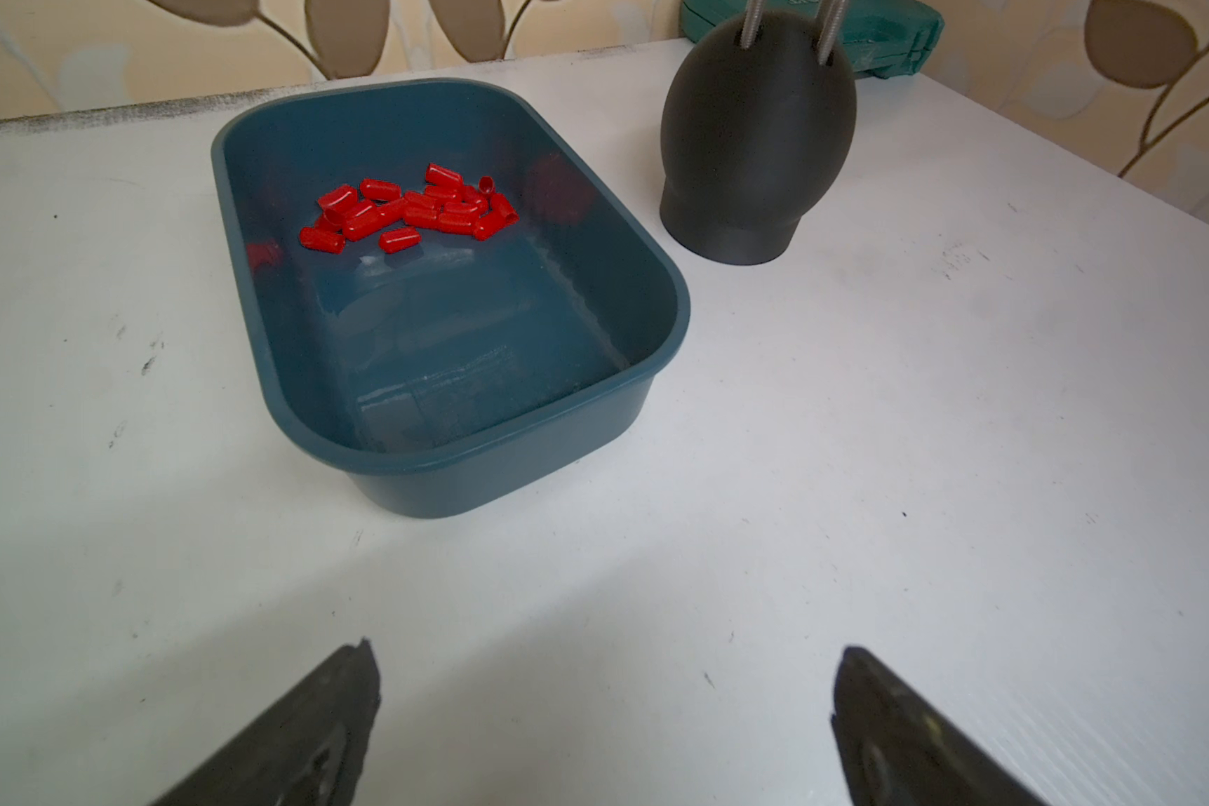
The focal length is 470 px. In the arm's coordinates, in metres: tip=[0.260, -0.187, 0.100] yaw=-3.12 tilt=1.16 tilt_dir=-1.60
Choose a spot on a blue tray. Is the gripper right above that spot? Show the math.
Blue tray: at (453, 363)
Where the gripper would land: (575, 733)
Error right in the picture ≈ -0.071 m
Error up in the picture ≈ 0.153 m
Picture right, in the arm's axes = (cos(yaw), sin(yaw)) = (cos(-3.12), sin(-3.12)) = (-1.000, -0.022)
Picture up, in the arm's axes = (-sin(yaw), cos(yaw)) = (0.022, -1.000)
Move = error right · picture right + error up · picture up = -0.071 · (-1.000, -0.022) + 0.153 · (0.022, -1.000) = (0.074, -0.151) m
Goal = tip + move = (0.260, -0.187) + (0.074, -0.151) = (0.334, -0.338) m
Length of the move = √(0.074² + (-0.151)²) = 0.168 m
Lined up (within 0.02 m)? 0.168 ≥ 0.02, so no
